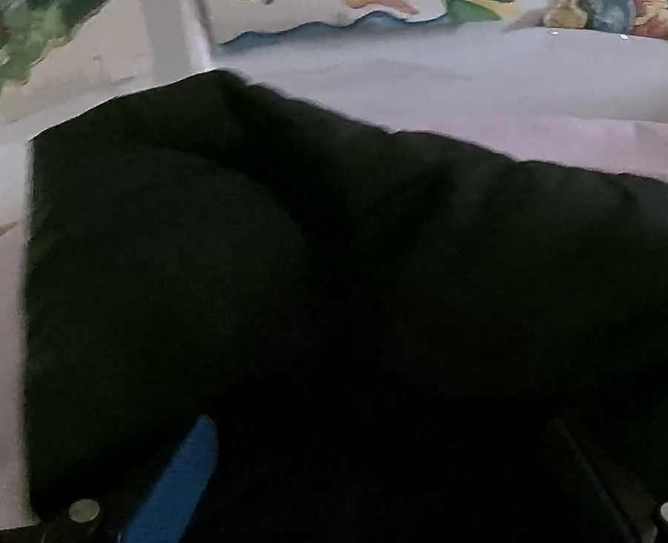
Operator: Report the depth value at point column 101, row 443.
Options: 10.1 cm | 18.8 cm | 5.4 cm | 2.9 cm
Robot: 10.1 cm
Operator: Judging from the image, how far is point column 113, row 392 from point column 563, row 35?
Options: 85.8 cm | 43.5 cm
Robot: 43.5 cm
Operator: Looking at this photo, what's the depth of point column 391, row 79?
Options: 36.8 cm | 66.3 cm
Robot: 36.8 cm
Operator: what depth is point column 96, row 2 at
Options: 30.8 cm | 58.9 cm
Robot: 30.8 cm
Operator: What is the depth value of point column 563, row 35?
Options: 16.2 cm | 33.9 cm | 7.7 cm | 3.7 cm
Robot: 33.9 cm
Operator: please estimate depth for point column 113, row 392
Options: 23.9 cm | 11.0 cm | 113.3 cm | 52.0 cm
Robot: 11.0 cm
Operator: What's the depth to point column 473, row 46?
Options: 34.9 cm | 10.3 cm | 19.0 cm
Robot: 34.9 cm
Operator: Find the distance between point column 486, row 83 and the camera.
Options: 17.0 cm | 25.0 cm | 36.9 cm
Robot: 36.9 cm
